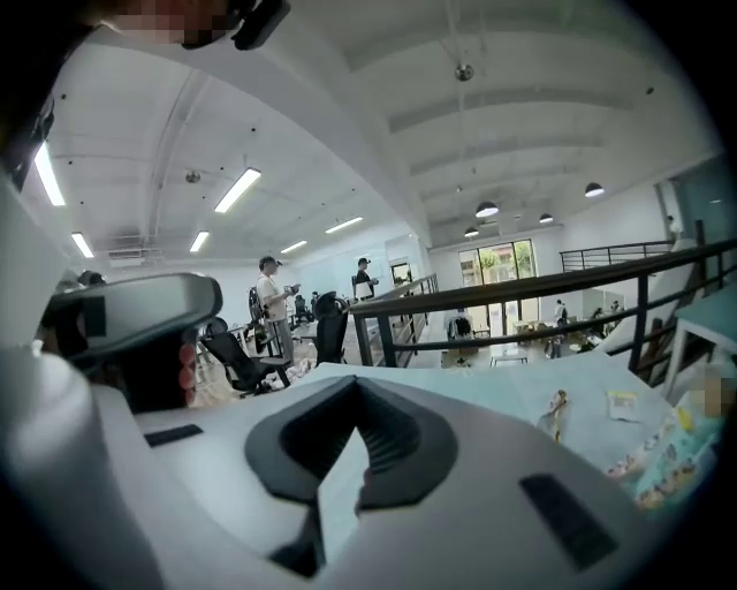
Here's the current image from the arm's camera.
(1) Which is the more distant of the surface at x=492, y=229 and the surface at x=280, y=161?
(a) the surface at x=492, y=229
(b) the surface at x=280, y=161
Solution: a
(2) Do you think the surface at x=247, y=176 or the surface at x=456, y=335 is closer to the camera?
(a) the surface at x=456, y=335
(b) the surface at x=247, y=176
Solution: b
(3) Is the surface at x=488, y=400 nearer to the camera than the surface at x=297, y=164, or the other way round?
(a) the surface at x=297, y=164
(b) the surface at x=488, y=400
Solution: b
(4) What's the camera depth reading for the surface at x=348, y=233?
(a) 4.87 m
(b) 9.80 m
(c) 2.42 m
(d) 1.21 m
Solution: a
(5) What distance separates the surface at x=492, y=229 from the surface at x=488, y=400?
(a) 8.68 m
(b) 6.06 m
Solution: b
